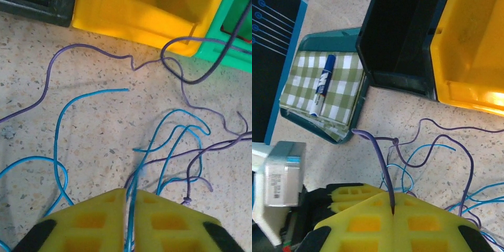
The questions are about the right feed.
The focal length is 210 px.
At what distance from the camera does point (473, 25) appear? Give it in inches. 8.6 inches
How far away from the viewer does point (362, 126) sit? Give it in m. 0.350 metres
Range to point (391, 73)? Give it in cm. 26.8 centimetres
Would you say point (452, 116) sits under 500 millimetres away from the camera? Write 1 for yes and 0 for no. 1
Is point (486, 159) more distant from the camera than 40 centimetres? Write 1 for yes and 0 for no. 0
